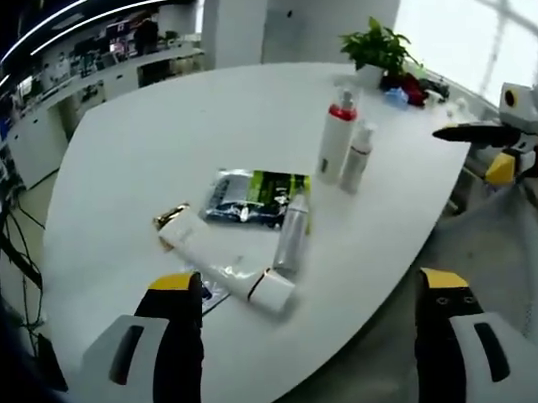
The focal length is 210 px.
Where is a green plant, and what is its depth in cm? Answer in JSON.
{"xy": [378, 47], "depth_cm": 83.3}
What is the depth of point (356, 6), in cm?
180.6
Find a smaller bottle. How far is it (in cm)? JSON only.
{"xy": [360, 149], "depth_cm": 29.9}
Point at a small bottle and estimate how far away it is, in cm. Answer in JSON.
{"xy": [343, 114], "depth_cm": 28.9}
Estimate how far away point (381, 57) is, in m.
0.780
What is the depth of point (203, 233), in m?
0.238
